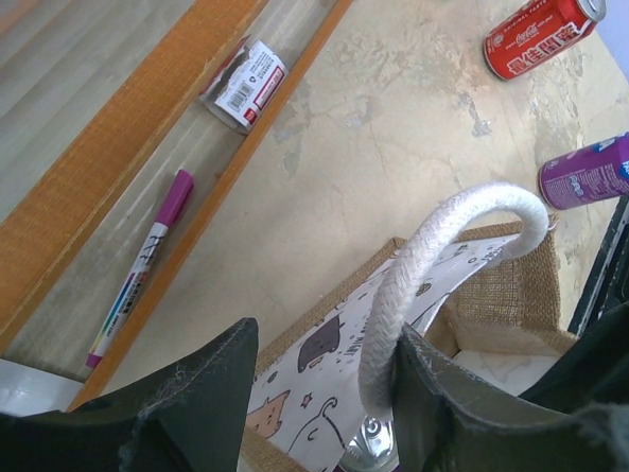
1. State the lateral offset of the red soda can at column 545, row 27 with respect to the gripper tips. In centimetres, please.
right 22.0cm
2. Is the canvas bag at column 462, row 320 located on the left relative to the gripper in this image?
nope
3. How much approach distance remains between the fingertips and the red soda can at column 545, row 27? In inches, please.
around 15.0in
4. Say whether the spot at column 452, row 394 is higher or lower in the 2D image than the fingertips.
lower
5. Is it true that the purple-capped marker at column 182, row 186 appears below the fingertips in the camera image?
nope
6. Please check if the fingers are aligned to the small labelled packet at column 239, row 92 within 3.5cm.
nope
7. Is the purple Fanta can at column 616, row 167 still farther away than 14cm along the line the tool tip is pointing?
yep
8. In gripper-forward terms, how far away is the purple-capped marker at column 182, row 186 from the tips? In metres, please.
around 0.152m
